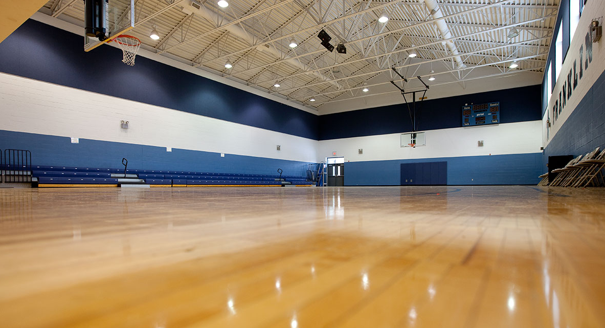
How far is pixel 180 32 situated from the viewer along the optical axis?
9647mm

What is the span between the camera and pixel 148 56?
10.1 meters

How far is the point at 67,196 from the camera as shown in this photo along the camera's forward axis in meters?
2.07

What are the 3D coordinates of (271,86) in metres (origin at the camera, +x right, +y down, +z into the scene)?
(-1.43, -3.56, 14.11)

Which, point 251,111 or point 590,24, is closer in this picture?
point 590,24

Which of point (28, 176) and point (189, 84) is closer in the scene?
point (28, 176)

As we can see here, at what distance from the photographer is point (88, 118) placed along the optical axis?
343 inches

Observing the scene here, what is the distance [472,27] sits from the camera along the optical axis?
376 inches

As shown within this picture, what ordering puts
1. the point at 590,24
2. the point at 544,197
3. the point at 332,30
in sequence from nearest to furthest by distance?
1. the point at 544,197
2. the point at 590,24
3. the point at 332,30

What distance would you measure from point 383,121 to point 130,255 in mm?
16300

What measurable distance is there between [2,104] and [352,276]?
33.7 feet

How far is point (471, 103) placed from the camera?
1387cm

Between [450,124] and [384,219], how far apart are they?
50.0 ft

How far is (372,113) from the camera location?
16238 millimetres

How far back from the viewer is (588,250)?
1.21ft

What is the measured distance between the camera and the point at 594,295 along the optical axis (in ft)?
0.69

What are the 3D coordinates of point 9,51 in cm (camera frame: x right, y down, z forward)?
(-710, -272, 750)

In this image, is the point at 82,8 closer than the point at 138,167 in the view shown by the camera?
Yes

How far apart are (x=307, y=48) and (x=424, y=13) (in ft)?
13.6

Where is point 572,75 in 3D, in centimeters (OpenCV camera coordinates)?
(525, -172, 598)

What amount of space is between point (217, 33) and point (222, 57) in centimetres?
75

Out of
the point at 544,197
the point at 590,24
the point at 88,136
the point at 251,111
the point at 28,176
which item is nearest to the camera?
the point at 544,197

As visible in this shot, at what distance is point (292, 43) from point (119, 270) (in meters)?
9.99
